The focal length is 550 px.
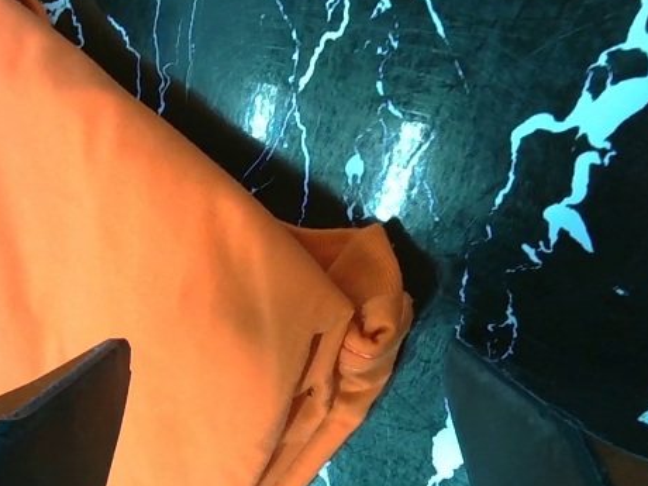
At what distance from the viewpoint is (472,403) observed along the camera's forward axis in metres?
0.128

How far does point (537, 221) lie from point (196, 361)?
10.2 centimetres

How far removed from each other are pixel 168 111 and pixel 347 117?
0.071 m

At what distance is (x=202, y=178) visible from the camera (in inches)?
5.95

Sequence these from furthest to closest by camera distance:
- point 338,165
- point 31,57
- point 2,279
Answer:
point 2,279, point 31,57, point 338,165

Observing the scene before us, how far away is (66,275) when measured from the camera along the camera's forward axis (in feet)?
0.635

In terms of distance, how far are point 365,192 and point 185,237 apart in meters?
0.052

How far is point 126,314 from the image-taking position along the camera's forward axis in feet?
0.581

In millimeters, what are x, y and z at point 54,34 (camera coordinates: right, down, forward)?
(-93, -72, 188)

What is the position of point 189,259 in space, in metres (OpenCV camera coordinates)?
(-0.038, 0.005, 0.155)

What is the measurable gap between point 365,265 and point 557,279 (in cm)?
4.6

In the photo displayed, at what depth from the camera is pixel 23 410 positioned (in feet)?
0.295

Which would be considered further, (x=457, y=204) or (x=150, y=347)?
(x=150, y=347)

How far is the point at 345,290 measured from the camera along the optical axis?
0.144m

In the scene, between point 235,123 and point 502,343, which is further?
point 235,123

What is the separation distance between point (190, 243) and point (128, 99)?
0.053 m

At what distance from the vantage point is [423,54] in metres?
0.142

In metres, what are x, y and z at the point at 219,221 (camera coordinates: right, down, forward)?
(-0.028, -0.006, 0.148)

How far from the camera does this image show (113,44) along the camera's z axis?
0.200m

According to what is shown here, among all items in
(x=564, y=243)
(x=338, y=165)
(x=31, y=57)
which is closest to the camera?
(x=564, y=243)

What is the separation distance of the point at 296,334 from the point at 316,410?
0.093 ft

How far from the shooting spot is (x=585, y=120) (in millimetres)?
126

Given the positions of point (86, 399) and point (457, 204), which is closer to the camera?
point (86, 399)
